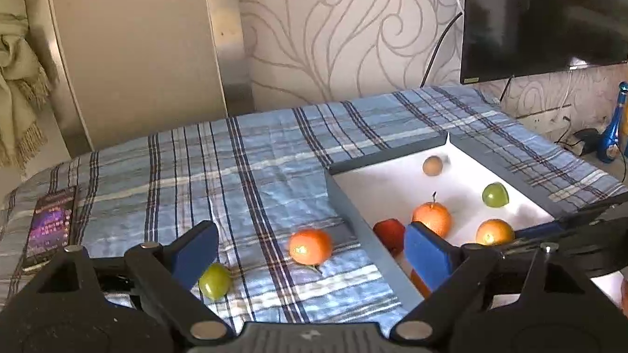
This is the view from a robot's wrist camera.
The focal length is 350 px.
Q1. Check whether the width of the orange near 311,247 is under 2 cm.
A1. no

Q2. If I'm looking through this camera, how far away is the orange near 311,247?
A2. about 29.3 cm

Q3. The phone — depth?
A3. about 34.3 cm

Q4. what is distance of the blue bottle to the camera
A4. about 93.9 cm

